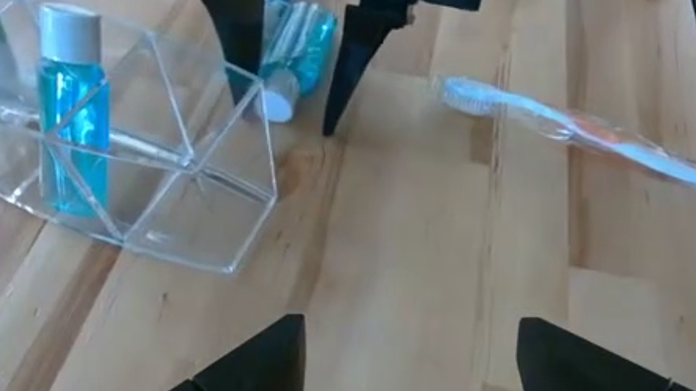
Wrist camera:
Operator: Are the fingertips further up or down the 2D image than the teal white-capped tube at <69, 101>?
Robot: down
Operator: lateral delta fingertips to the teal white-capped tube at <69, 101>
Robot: left: 14.0 cm
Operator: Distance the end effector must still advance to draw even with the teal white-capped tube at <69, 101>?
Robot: around 13.6 cm
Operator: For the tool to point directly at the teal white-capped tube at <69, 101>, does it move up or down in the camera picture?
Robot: up
